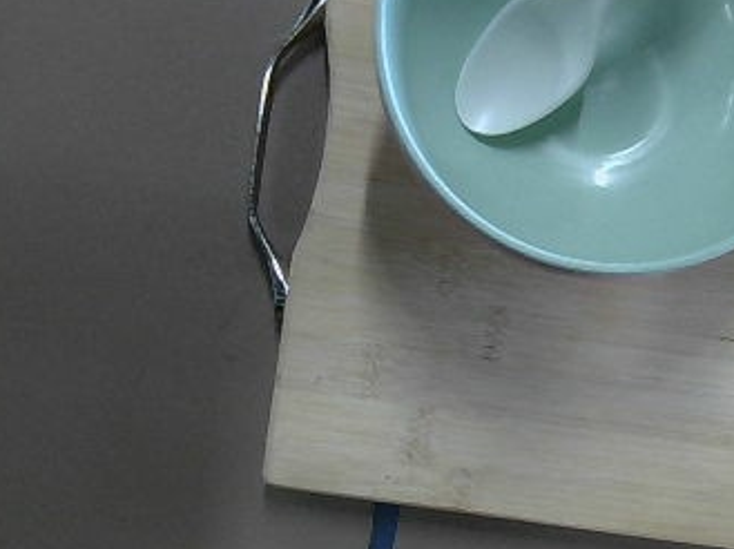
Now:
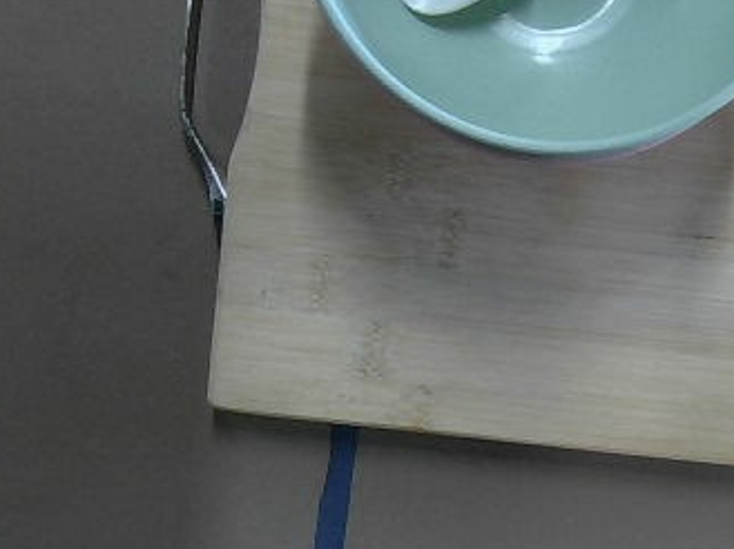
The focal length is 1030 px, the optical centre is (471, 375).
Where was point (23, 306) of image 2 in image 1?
[93, 384]
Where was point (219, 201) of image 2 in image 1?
[281, 293]
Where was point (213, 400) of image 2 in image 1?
[267, 477]
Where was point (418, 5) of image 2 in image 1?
[475, 126]
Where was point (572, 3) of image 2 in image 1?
[615, 130]
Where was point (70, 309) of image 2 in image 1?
[136, 387]
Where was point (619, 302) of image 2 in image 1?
[647, 397]
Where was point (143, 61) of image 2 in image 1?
[215, 161]
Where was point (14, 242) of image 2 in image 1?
[88, 323]
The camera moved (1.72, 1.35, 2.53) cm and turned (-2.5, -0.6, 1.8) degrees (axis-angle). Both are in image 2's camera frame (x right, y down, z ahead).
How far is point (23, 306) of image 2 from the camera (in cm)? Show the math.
Match in image 1: (93, 384)
Lens distortion: small
Without the rotation = (93, 384) rotated by (2.5, 0.6, -1.8) degrees = (105, 351)
Disparity in x = 105 - 23 = 82 px
Pixels from centre = 105 - 471 = -366 px
Depth = (focal length × move right - pixels from centre × move ahead) / disparity = (1030 × 1.72 - (-366) × 2.53) / 82 = (1771.6 - (-925.98)) / 82 = 2697.58 / 82 = 32.9 cm
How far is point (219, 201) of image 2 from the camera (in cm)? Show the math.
Match in image 1: (281, 293)
Lens distortion: small
Without the rotation = (281, 293) rotated by (2.5, 0.6, -1.8) degrees = (288, 254)
Disparity in x = 288 - 219 = 69 px
Pixels from centre = 288 - 471 = -183 px
Depth = (focal length × move right - pixels from centre × move ahead) / disparity = (1030 × 1.72 - (-183) × 2.53) / 69 = (1771.6 - (-462.99)) / 69 = 2234.59 / 69 = 32.4 cm
